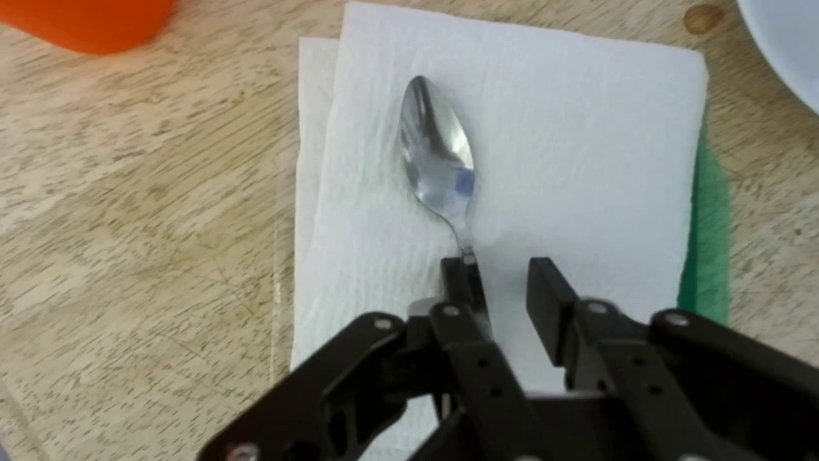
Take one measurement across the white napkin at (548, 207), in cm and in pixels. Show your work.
Real size ≈ 15.4 cm
Opposite edges: (298, 181), (688, 222)
Size in the image = √((688 - 298)² + (222 - 181)²) = 392 px
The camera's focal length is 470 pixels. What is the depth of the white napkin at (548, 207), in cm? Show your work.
Distance = focal length × real size / size in the image = 470 × 15.4 / 392 = 18.5 cm
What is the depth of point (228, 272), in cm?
18.1
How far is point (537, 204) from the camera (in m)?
0.182
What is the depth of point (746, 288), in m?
0.199
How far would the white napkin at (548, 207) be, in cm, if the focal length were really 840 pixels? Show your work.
Distance = focal length × real size / size in the image = 840 × 15.4 / 392 = 33.0 cm
